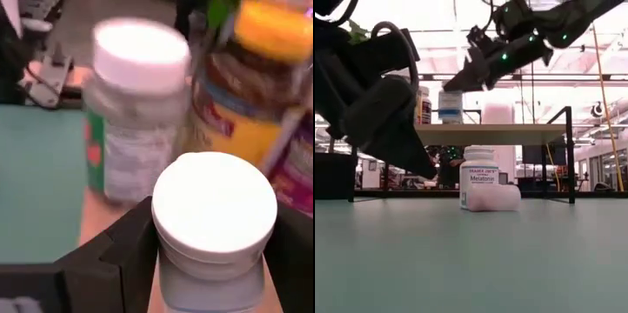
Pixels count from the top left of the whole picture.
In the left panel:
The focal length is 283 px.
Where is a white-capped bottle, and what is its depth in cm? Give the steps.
Pixel: (214, 230)
Endpoints: (157, 232), (272, 232)
Apparent size = 272 - 157 = 115 px
Physical size: about 3.2 cm
Distance from the camera = focal length * physical size / apparent size = 283 * 3.2 / 115 = 7.9 cm
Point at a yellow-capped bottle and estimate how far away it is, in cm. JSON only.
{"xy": [265, 78], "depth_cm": 15.7}
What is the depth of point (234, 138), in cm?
17.2
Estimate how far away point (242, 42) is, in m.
0.16
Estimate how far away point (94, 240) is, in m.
0.07
